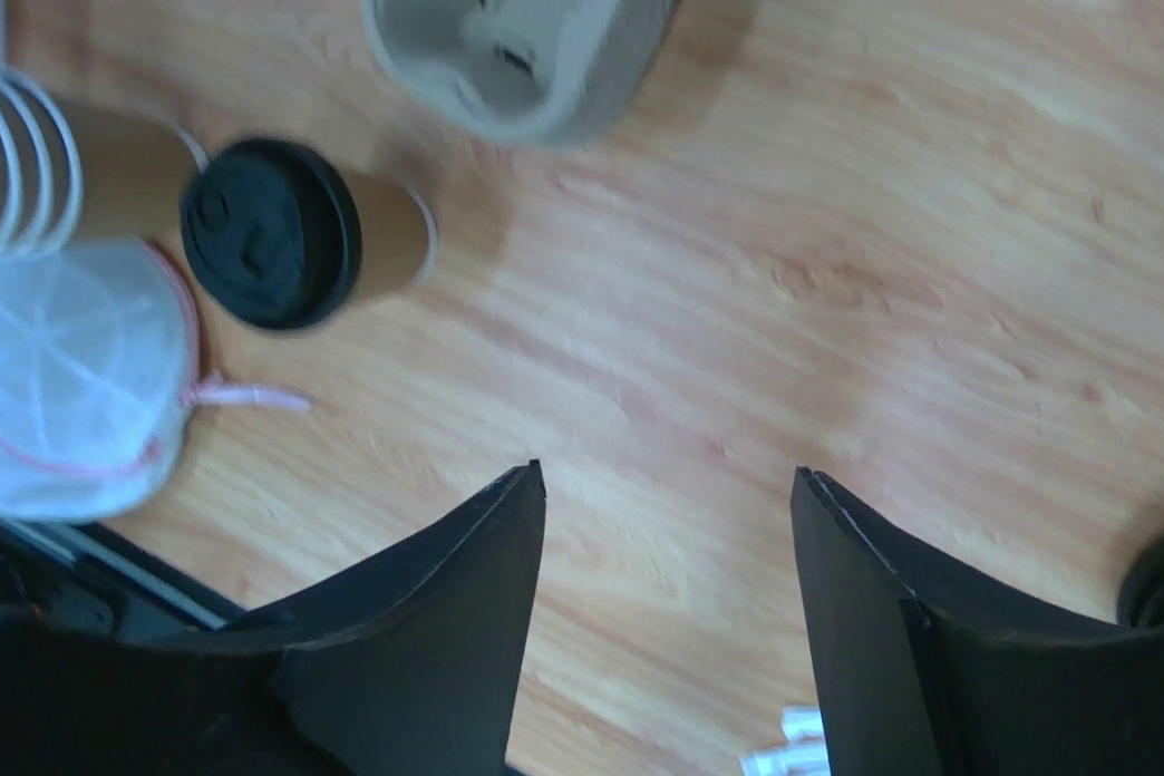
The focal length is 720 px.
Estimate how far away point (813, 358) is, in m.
0.37
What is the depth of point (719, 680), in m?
0.42
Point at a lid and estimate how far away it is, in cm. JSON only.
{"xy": [269, 210], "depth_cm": 30.5}
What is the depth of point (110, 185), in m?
0.37
